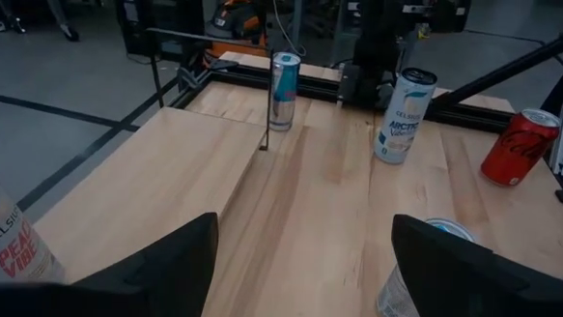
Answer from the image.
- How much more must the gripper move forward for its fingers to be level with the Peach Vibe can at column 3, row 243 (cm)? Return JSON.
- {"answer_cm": 11.0}
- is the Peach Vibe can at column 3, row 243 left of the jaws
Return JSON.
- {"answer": true}
